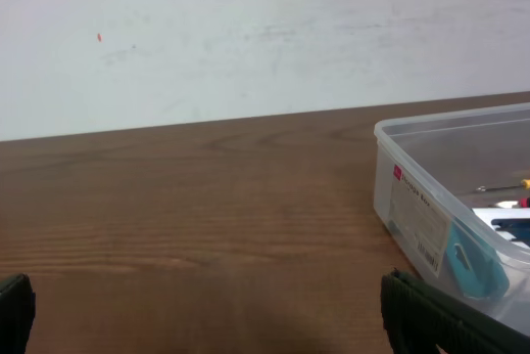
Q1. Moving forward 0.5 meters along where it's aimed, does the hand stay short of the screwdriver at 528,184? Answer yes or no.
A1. no

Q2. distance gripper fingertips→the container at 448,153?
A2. approx. 0.345 meters

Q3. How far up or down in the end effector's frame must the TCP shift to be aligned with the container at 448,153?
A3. down: 0.062 meters

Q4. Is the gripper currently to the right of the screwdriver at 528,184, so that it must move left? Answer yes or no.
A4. no

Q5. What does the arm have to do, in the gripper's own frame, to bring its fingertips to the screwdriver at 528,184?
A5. right: 0.334 meters; down: 0.098 meters; forward: 0.243 meters

